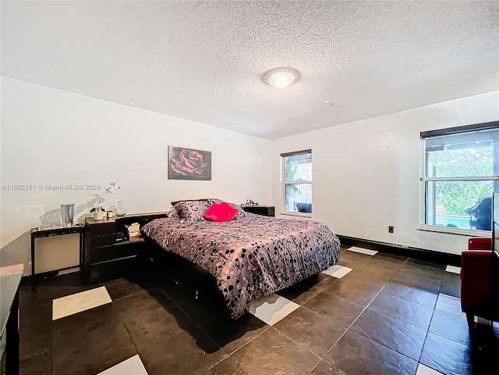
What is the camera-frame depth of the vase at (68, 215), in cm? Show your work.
Edge pixels: (67, 203), (68, 226)
True size parallel to the image plane ~ 27.9 cm
Apparent size = sqrt((68 - 67)**2 + (226 - 203)**2) = 23 px
Focal length ~ 210 px
Distance from the camera = focal length * true size / apparent size = 210 * 27.9 / 23 = 254.7 cm
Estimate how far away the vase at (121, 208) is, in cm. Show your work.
Edge pixels: (120, 200), (120, 216)
True size parallel to the image plane ~ 23.5 cm
Apparent size = 216 - 200 = 16 px
Distance from the camera = focal length * true size / apparent size = 210 * 23.5 / 16 = 308.4 cm
